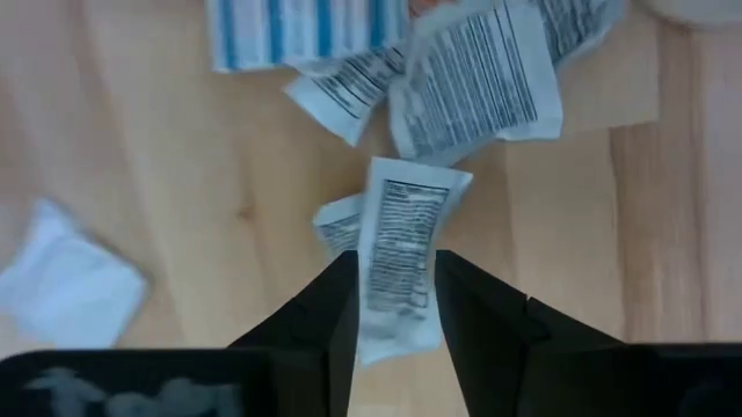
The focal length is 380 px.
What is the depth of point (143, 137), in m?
0.139
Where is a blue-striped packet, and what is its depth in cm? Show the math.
Location: (269, 34)
Opposite edges: (210, 36), (406, 36)
Size in pixels = 406 - 210 = 196 px
True size: about 6.2 cm
Distance from the camera = focal length * true size / size in pixels = 380 * 6.2 / 196 = 12.0 cm
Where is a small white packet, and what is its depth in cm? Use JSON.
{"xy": [73, 290], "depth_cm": 15.8}
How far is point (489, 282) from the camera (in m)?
0.084
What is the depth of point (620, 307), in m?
0.122
